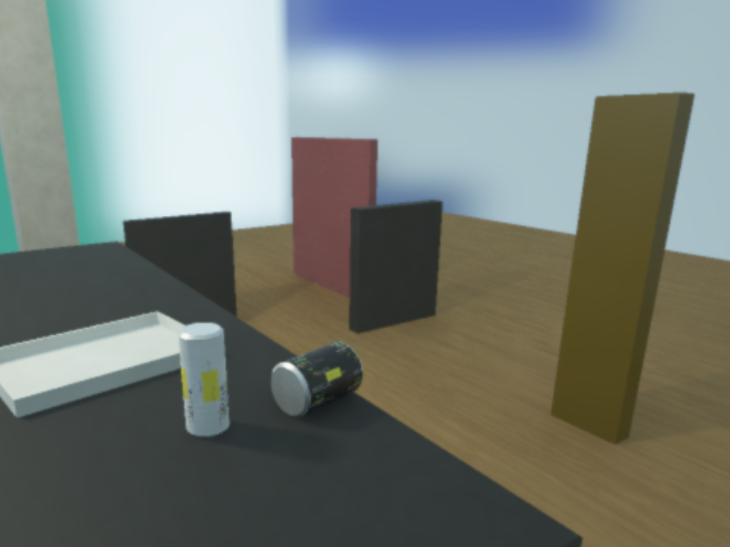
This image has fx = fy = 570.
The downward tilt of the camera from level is 14°.
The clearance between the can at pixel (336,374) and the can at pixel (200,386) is 7 centimetres.
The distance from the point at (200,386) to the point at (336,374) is 18 centimetres.
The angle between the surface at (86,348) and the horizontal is 2°.
